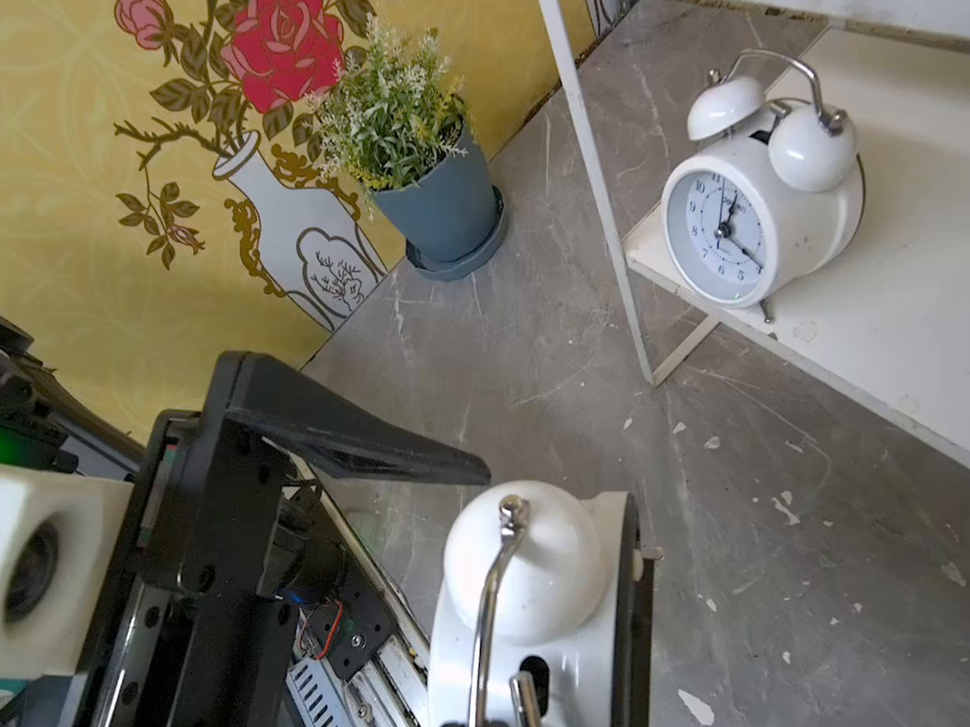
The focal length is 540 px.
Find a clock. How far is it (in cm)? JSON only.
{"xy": [764, 200], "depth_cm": 23.1}
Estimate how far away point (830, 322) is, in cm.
28.4
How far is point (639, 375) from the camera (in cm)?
49.7
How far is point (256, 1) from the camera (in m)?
0.547
